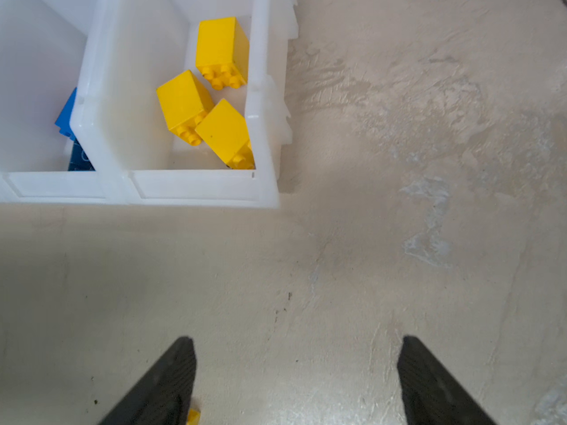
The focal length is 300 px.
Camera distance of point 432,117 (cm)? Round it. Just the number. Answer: 21
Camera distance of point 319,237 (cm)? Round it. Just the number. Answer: 22
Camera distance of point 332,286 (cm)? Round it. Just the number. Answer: 22
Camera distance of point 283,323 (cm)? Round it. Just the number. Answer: 22
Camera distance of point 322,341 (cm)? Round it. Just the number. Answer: 21
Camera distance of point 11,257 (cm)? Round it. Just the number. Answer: 30
